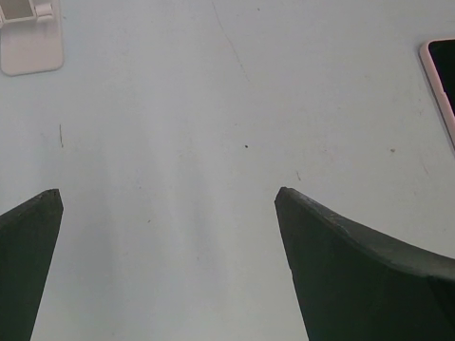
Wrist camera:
(1) Teleop check — nudging the hand 12 cm forward, would it still be short of the phone?
Solution: Yes.
(2) Need the left-right offset of the pink case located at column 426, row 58 wrt the fingertips. Report lengths in cm. Reply in plain English.
Solution: The lateral move that lines the hand up with the pink case is 28.5 cm to the right.
(3) Should the end effector go left or right so it's aligned with the phone? Reply in plain English.
Solution: In this image, the phone sits on the gripper's right.
